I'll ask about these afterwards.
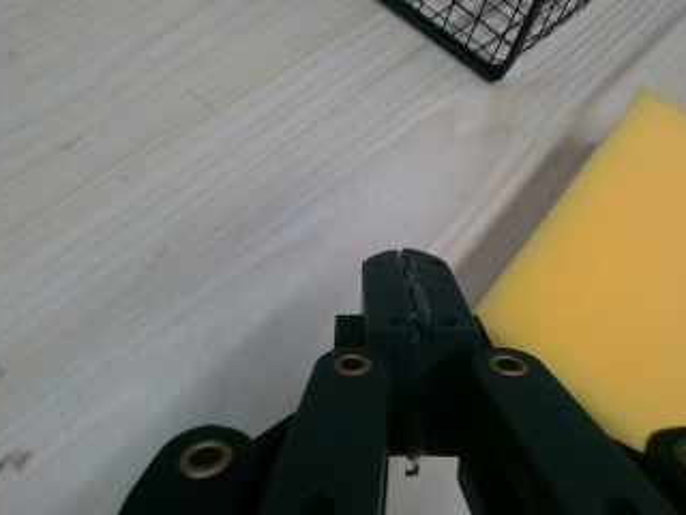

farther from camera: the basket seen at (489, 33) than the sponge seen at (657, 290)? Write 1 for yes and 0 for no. 1
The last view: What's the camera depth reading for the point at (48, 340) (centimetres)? 14.2 centimeters.
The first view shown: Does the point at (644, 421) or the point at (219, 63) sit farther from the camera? The point at (219, 63).
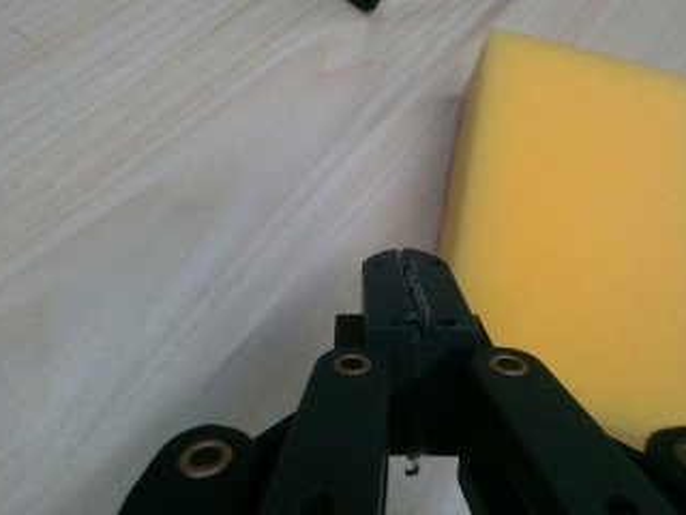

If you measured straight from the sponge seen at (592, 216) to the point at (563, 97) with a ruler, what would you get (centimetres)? 3.7 centimeters.
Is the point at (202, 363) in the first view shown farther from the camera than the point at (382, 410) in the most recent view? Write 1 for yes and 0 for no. 1
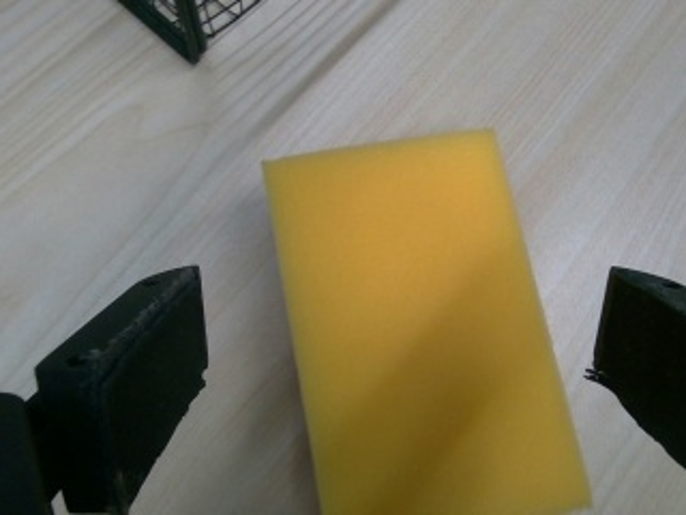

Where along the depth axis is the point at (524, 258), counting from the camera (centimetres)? 13.1 centimeters.
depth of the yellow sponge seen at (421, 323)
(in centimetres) 12.5 centimeters.
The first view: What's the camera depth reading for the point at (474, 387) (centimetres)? 6.9 centimeters.
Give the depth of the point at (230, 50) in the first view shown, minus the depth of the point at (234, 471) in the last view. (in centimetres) 5.4 centimeters.
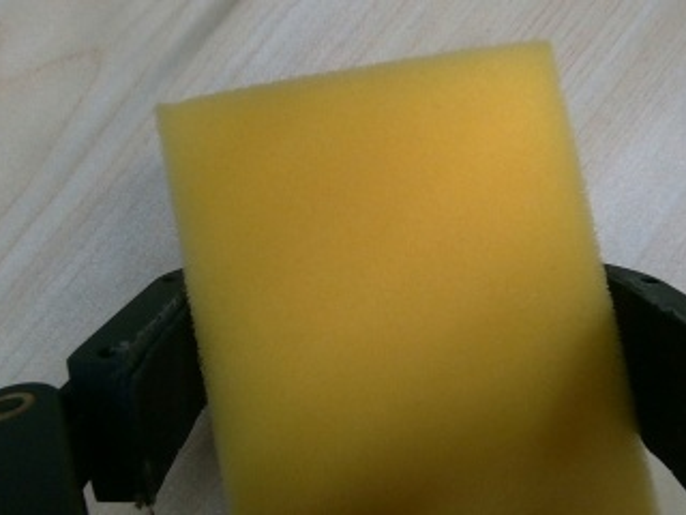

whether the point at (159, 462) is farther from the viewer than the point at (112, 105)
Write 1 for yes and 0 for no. 0
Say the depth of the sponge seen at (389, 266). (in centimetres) 7.7 centimeters.
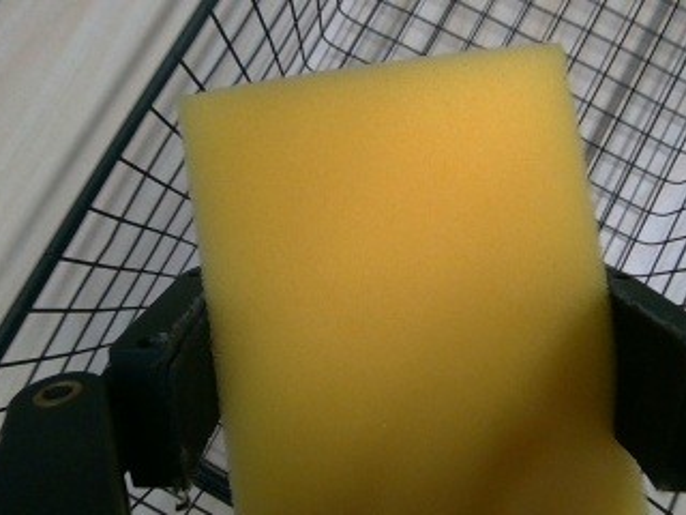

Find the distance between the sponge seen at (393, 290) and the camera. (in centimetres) 7.5 centimeters.
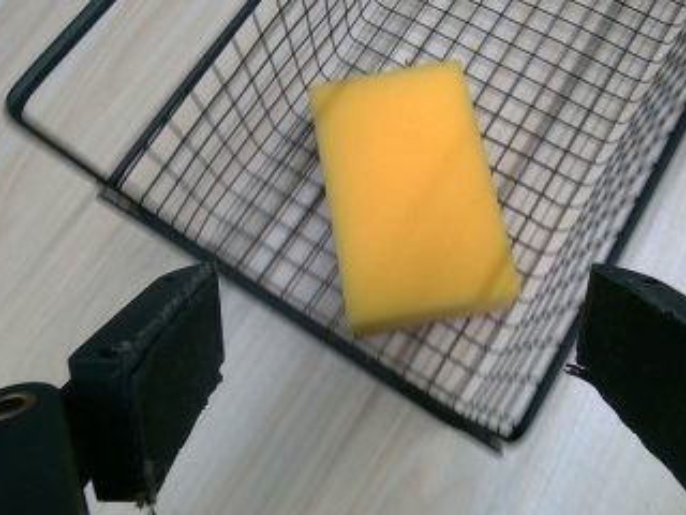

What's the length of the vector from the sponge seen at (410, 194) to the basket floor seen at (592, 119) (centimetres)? 11.6 centimeters.
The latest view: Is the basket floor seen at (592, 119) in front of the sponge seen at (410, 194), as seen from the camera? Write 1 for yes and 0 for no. 0
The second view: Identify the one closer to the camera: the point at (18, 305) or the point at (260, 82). The point at (18, 305).
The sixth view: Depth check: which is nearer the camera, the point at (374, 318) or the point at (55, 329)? The point at (374, 318).
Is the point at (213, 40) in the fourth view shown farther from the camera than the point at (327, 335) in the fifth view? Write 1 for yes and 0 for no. 1
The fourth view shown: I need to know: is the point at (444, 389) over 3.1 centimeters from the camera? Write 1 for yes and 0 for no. 1
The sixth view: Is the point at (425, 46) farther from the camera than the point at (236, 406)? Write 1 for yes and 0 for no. 1
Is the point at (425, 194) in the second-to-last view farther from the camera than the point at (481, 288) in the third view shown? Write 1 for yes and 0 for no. 0
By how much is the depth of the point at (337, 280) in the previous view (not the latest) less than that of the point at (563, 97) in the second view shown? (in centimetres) 5.6 centimeters.
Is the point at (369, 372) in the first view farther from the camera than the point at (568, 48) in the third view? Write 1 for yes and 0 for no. 0
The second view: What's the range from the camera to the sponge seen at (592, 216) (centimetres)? 11.9 centimeters.
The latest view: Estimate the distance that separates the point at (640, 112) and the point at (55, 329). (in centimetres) 29.6 centimeters.
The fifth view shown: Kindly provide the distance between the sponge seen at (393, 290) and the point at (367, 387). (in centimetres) 1.6 centimeters.
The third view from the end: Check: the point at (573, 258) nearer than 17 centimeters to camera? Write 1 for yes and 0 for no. 1
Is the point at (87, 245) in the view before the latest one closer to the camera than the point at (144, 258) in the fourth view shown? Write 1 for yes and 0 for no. 0
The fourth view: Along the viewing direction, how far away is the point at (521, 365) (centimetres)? 7.7 centimeters.
